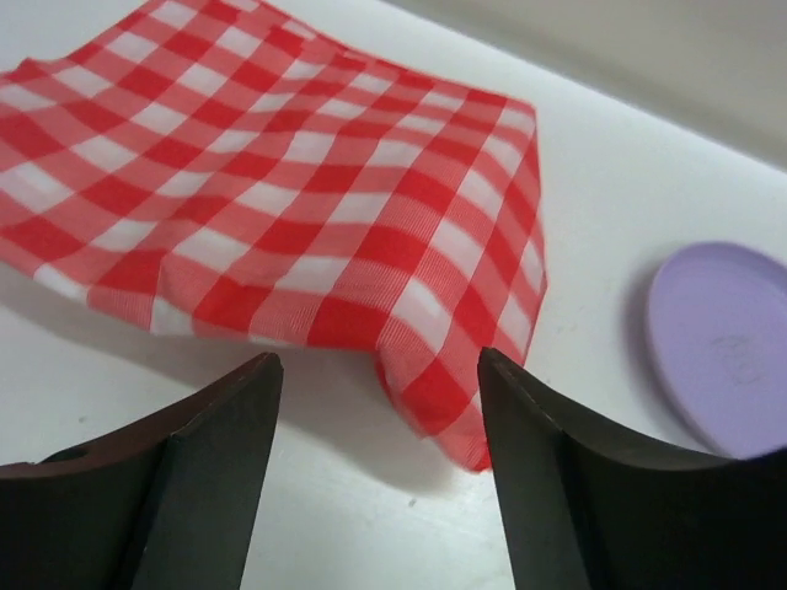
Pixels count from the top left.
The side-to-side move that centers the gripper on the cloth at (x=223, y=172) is 11.1 centimeters to the left.
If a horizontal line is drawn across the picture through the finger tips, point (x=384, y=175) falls above it.
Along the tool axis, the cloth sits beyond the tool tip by 19.6 centimeters.
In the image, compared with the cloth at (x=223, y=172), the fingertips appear lower.
